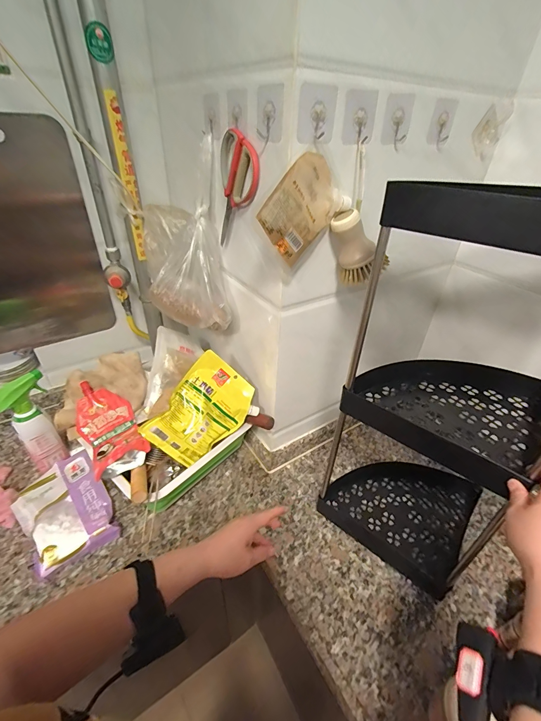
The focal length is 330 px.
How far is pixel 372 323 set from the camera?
704 millimetres

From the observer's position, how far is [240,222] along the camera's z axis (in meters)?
0.569

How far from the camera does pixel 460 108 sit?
52.4 cm

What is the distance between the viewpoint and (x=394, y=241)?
0.578m

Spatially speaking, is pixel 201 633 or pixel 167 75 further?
pixel 201 633

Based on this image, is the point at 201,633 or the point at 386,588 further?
the point at 201,633

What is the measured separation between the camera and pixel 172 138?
0.728m

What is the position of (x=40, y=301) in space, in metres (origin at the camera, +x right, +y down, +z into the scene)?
(-0.703, -0.181, 0.995)

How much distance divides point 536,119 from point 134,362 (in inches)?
35.61

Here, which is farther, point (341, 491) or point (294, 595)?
point (341, 491)

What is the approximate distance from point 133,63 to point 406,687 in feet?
3.675

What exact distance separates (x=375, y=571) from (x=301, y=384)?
368mm

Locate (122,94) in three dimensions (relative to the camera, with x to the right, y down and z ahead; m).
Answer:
(-0.269, -0.484, 0.591)

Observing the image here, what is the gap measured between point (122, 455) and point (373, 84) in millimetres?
688

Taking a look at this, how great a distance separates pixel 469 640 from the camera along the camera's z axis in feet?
0.928

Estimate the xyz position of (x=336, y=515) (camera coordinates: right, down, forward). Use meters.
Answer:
(0.138, 0.321, 0.675)

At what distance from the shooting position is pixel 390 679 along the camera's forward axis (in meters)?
0.481

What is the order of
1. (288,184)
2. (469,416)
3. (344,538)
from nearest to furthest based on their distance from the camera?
(288,184)
(469,416)
(344,538)

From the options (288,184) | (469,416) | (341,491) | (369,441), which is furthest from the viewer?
(369,441)

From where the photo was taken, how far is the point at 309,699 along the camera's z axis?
3.357 feet

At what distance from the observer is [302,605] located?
54.7cm

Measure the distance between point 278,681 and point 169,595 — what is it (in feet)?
3.355

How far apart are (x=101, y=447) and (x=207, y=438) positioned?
21.4 centimetres
